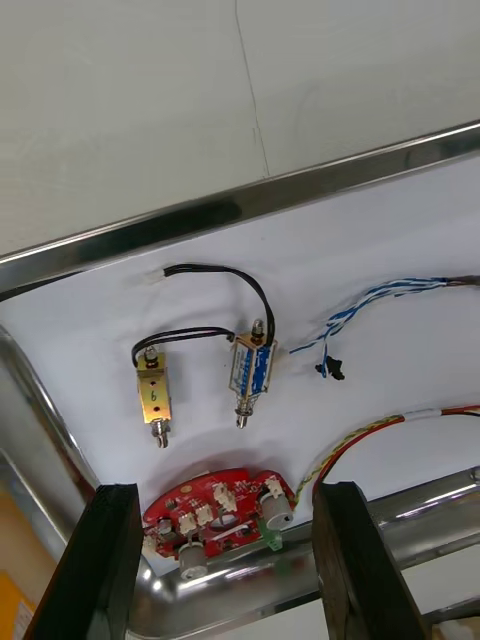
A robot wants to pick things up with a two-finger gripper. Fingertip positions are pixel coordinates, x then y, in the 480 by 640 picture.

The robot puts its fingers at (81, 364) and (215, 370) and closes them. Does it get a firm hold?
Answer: Yes

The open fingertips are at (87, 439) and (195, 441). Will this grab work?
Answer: No

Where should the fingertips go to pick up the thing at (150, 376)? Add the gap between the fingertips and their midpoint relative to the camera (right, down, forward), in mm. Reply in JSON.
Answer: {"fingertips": [[116, 393], [190, 394]], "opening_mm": 37, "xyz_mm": [-38, 42, 198]}

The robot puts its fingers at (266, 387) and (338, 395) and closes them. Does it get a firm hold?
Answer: No

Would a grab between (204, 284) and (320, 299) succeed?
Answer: No

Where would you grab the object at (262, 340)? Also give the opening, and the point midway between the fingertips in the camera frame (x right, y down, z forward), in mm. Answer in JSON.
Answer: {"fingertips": [[207, 372], [284, 379]], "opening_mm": 42, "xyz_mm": [8, 34, 203]}

